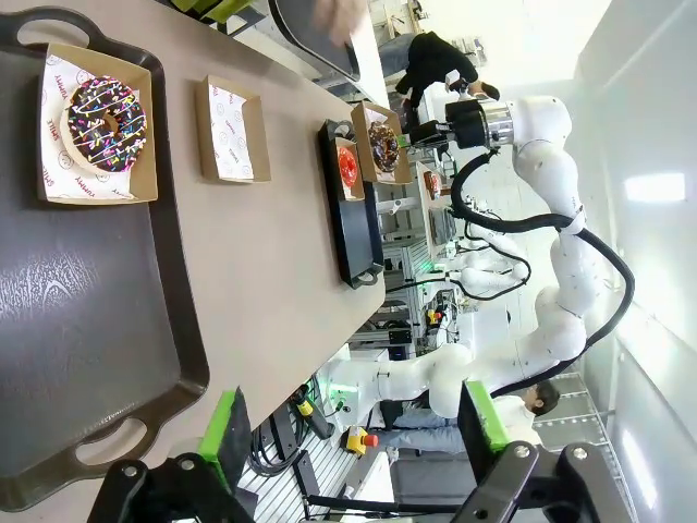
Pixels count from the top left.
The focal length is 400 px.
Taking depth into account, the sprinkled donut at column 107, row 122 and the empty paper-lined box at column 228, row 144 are 250 mm apart.
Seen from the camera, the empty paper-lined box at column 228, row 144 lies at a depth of 529 mm.
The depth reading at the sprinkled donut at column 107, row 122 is 287 mm.
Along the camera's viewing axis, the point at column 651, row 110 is 2329 mm out.
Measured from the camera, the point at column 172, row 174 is 387 mm away.
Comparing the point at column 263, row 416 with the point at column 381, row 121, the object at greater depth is the point at column 381, row 121.
